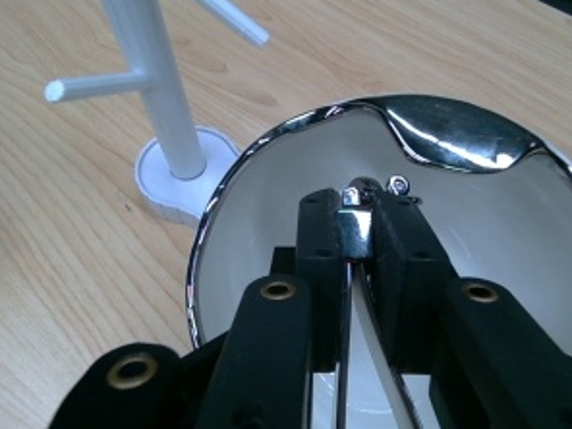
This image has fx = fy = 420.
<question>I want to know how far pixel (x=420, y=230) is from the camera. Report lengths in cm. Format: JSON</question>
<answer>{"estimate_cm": 8.6}</answer>
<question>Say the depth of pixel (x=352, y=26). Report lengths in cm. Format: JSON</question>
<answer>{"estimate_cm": 32.4}</answer>
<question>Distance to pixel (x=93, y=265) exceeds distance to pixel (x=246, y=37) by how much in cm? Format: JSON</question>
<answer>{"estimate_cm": 7.6}</answer>
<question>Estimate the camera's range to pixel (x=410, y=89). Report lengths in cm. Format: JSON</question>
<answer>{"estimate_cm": 28.8}</answer>
